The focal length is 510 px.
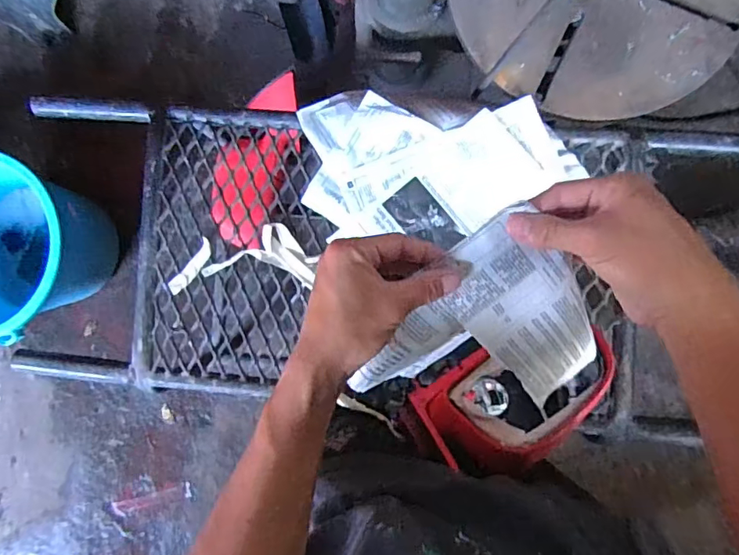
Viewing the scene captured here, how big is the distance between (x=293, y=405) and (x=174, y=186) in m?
0.504

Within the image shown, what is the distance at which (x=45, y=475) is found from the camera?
51.48 inches

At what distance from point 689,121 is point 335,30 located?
0.865 meters

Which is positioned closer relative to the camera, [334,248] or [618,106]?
[334,248]

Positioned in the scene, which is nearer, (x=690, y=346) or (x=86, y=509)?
(x=690, y=346)

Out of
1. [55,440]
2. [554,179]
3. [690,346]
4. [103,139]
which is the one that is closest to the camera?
[690,346]

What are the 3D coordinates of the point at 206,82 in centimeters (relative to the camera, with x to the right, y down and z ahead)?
(-43.4, -51.5, 128.3)

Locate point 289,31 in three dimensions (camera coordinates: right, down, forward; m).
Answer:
(-0.198, -0.597, 1.186)

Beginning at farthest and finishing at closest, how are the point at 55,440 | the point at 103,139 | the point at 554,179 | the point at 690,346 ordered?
the point at 103,139 > the point at 55,440 > the point at 554,179 > the point at 690,346

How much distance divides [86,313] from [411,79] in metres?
1.002

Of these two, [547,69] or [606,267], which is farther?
[547,69]

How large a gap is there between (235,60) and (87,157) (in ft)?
1.979

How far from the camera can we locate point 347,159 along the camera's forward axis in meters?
0.695

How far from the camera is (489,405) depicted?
653 mm

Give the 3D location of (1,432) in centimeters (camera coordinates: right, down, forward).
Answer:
(-96.5, 40.1, 129.8)

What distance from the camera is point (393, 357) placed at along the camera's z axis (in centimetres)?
38.1

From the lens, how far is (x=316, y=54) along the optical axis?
1212 mm

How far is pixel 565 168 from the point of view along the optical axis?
0.684 m

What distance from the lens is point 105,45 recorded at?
125.5cm

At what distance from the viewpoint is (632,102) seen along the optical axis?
2.301ft

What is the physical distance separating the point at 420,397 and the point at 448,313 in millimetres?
307

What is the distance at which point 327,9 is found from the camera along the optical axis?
1195 mm

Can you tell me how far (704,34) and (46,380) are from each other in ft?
4.987
